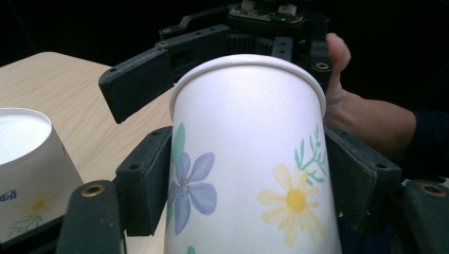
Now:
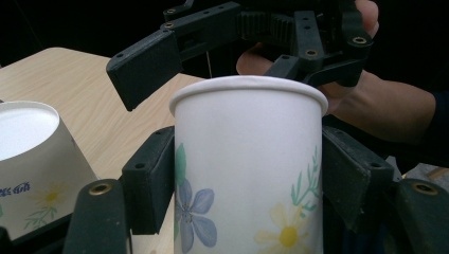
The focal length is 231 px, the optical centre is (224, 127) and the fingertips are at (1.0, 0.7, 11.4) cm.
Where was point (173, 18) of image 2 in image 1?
[167, 37]
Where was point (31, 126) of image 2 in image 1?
[21, 133]
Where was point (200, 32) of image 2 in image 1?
[192, 51]
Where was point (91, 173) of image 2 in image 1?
[80, 180]
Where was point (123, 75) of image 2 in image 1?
[114, 89]
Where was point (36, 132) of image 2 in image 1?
[27, 140]
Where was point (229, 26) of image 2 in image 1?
[219, 47]
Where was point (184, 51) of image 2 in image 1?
[177, 68]
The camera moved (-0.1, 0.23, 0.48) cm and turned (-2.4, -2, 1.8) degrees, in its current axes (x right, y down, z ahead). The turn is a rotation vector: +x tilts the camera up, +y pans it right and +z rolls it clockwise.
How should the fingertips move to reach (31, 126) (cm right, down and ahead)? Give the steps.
Same point in image 1: (21, 133)
Lens distortion: small
With the camera's turn undone = (21, 133) rotated by (2.4, 2, -1.8) degrees = (35, 129)
Parallax in x = 35 - 31 = 4 px, too small to triangulate
Depth by eye ≈ 13.3 cm
Right of the camera ≈ -11.3 cm
Down from the camera ≈ 0.0 cm
From the fingertips = (right, down, depth) - fingertips = (-11.3, 0.0, 13.3) - (1.0, 0.7, 11.4) = (-12.3, -0.7, 1.9) cm
If I closed now, would that point be between the fingertips? no
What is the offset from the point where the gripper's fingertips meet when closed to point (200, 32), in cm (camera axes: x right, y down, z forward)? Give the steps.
Same point in image 1: (192, 51)
Lens distortion: small
With the camera's turn undone = (192, 51) rotated by (2.4, 2, -1.8) degrees = (197, 41)
Parallax in y = 41 - 32 = 9 px, too small to triangulate
Depth by eye ≈ 12.8 cm
Right of the camera = (x - centre x) · depth / focal length = (200 - 224) · 12.8 / 231 = -1.3 cm
Down from the camera = (y - centre y) · depth / focal length = (32 - 127) · 12.8 / 231 = -5.3 cm
From the fingertips = (right, down, depth) - fingertips = (-1.3, -5.3, 12.8) - (1.0, 0.7, 11.4) = (-2.3, -6.0, 1.4) cm
If I closed now, would that point be between the fingertips? no
